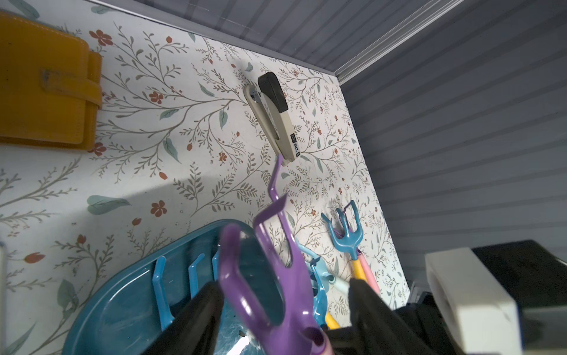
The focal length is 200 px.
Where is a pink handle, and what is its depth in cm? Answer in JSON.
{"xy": [367, 272], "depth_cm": 43.7}
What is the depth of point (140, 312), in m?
0.190
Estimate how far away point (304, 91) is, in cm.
49.7
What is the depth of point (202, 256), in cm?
23.7
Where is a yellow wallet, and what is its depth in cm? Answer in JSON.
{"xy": [50, 72], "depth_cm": 17.3}
